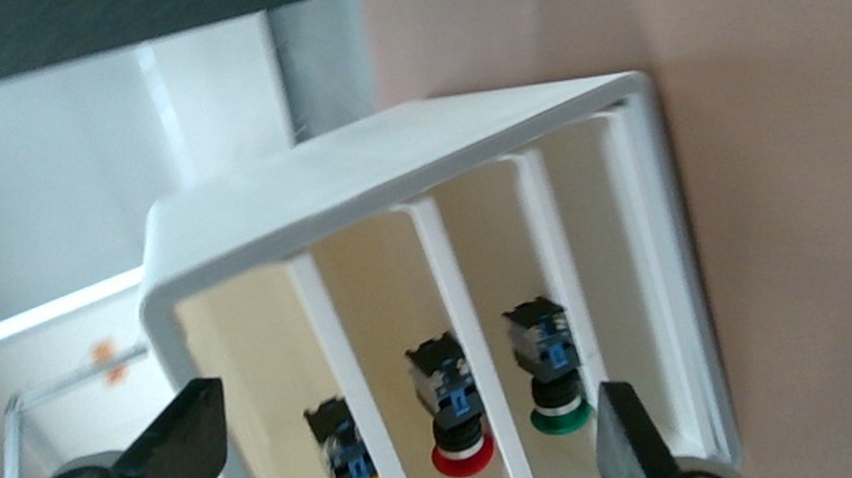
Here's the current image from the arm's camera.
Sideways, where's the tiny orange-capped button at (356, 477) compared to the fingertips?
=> Left 3.9 cm.
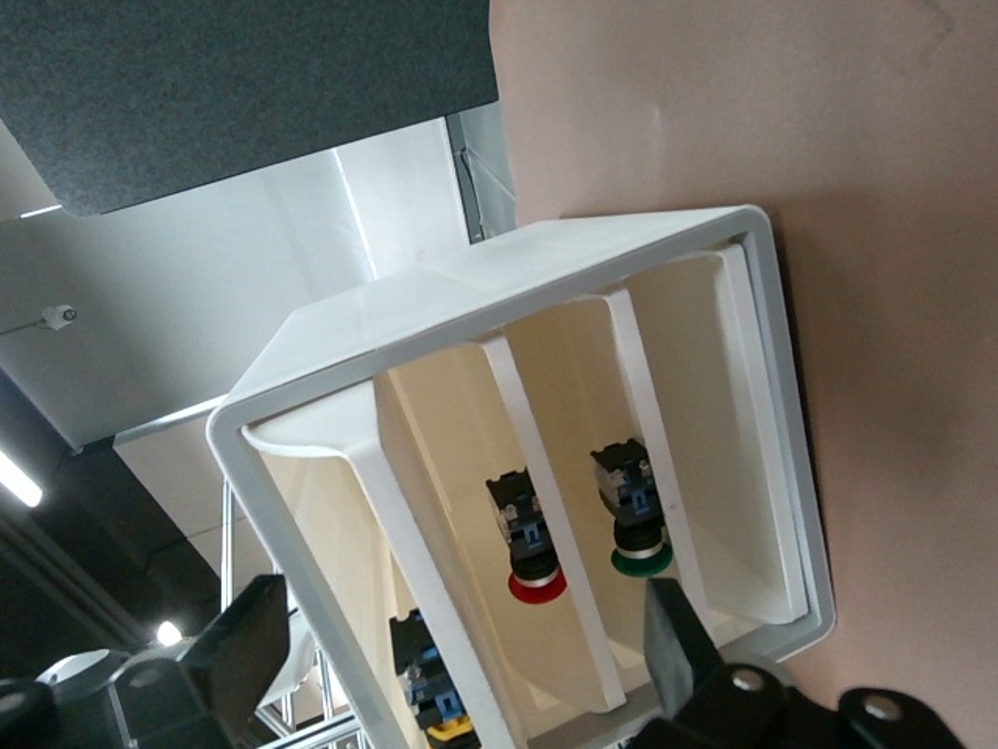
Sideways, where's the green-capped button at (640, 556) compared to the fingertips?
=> Right 9.3 cm.
